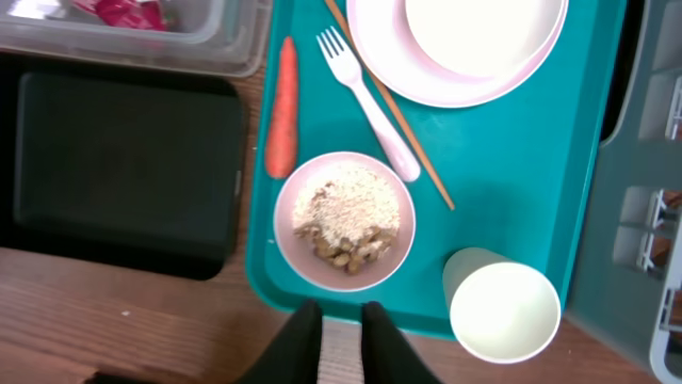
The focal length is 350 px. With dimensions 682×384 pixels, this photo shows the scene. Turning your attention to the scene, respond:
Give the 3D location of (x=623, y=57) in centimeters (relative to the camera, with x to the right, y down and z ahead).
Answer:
(23.7, -11.4, 28.7)

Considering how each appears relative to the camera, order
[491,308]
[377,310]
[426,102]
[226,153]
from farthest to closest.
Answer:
[226,153], [426,102], [491,308], [377,310]

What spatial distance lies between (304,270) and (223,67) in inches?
8.20

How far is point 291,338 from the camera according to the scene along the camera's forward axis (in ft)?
0.23

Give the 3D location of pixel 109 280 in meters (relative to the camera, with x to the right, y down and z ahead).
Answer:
(-0.254, 0.095, 0.375)

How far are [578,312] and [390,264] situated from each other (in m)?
0.17

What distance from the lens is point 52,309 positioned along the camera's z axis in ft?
1.26

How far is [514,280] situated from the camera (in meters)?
0.26

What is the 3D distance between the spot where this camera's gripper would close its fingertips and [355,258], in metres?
0.22

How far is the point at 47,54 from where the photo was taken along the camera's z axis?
0.35m

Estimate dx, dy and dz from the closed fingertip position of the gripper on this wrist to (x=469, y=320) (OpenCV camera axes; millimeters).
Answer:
(98, 63, 167)

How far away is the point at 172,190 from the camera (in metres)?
0.35

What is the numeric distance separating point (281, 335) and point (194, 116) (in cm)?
32.4

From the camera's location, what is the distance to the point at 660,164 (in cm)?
24.2

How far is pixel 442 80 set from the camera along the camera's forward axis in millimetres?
303

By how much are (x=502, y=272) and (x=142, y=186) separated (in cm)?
34.7

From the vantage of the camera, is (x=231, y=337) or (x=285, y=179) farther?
(x=231, y=337)

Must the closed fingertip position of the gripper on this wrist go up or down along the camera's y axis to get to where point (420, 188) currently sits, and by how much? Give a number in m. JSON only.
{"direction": "up", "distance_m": 0.038}

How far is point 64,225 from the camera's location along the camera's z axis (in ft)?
1.21

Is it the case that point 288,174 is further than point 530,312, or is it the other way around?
point 288,174

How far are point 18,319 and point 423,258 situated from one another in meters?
0.46

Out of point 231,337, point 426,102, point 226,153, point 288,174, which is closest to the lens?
point 426,102

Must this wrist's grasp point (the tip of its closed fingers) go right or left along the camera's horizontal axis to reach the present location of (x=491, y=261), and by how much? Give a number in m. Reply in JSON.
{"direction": "right", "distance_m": 0.114}

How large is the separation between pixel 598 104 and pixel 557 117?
0.03 metres

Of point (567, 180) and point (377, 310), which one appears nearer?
point (377, 310)

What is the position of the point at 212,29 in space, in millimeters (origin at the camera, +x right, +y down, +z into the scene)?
(-90, -114, 239)

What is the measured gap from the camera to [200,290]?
366mm
